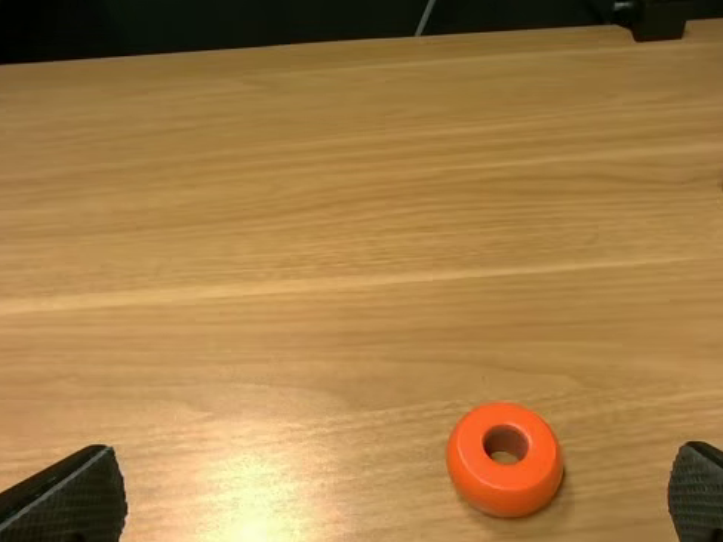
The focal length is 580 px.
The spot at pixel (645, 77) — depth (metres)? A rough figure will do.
approximately 0.48 m
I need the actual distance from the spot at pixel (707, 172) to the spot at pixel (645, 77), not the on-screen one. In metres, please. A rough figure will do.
approximately 0.15 m
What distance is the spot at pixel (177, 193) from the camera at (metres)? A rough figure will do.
approximately 0.39 m
